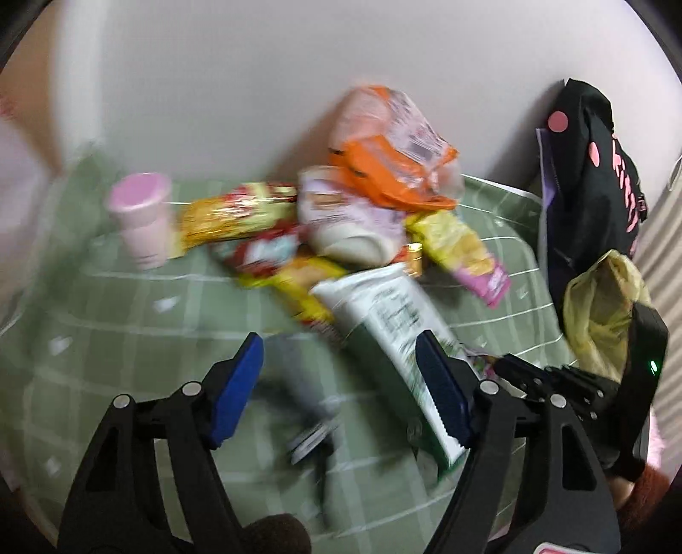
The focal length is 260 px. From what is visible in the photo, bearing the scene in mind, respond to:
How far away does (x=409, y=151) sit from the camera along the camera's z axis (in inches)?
9.32

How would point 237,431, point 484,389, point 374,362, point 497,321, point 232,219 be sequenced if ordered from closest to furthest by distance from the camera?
point 484,389
point 237,431
point 374,362
point 232,219
point 497,321

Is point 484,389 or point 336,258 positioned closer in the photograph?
point 484,389

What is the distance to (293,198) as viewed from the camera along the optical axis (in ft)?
0.72

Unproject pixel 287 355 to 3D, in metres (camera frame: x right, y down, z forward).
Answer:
(-0.035, 0.058, 0.176)

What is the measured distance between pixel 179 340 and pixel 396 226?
0.20 m

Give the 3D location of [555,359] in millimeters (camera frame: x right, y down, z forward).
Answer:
(289, 115, 244)

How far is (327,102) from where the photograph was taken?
0.23 m

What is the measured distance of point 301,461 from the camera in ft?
0.43

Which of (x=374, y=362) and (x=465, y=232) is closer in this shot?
(x=374, y=362)

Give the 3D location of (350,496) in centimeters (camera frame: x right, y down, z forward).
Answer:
(0.8, 14.2, 12.1)

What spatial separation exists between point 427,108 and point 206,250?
0.924 feet

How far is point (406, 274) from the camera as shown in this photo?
20.1cm

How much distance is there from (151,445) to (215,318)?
12.7 centimetres

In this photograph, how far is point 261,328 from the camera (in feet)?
0.60

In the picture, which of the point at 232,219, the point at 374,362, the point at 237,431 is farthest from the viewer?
the point at 232,219

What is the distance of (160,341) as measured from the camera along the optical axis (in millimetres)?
150

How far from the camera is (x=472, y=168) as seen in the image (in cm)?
32.6

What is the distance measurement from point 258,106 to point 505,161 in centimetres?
35.5

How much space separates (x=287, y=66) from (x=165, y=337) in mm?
259

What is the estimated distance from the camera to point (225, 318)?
17.9 centimetres

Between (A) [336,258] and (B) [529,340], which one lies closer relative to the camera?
(A) [336,258]

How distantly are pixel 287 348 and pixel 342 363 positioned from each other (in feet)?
0.14
